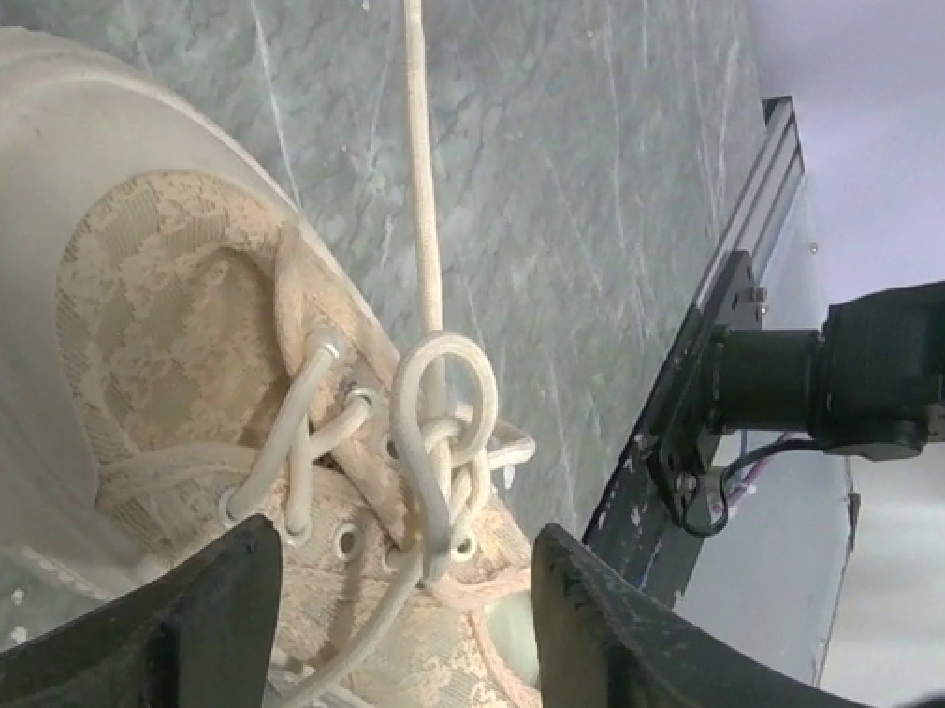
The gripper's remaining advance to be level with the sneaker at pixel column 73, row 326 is seventeen millimetres.
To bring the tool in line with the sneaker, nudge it left.
